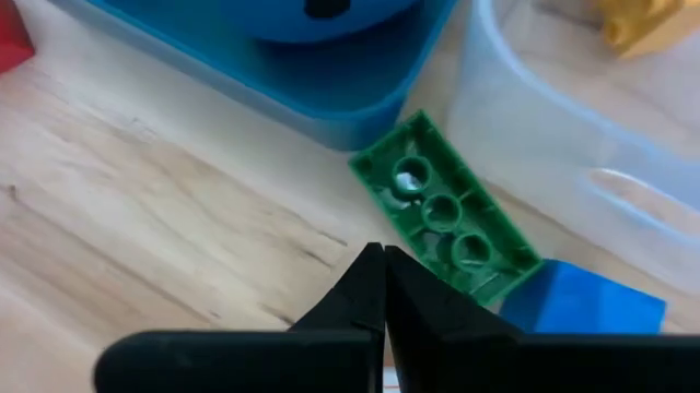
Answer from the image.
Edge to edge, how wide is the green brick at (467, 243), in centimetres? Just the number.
3.1

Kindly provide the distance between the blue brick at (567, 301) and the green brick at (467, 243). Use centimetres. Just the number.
3.2

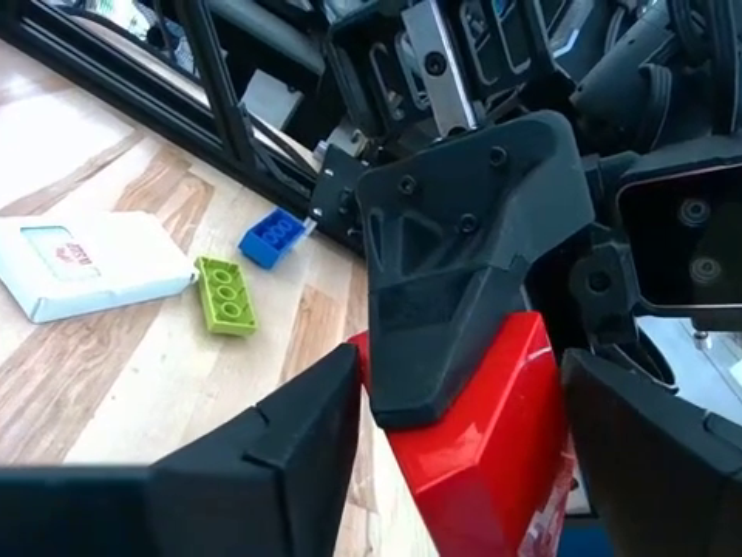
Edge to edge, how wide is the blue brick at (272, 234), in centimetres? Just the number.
3.3

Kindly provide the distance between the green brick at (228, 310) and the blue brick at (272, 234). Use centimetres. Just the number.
9.9

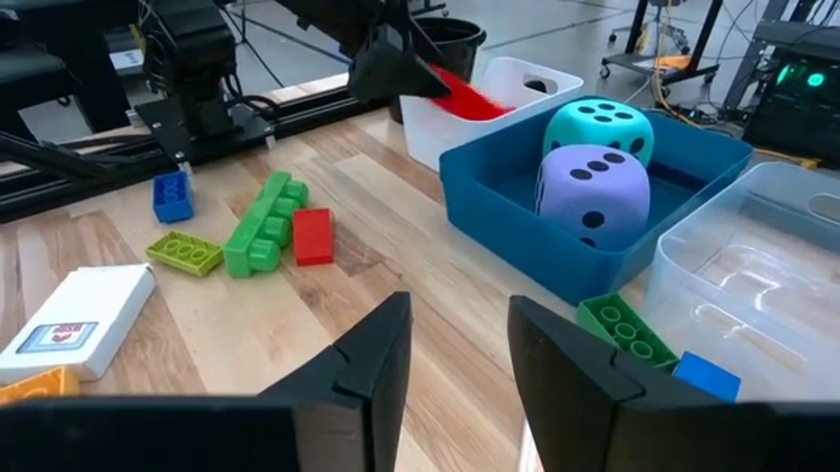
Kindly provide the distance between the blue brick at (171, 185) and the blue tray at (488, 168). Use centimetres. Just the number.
33.3

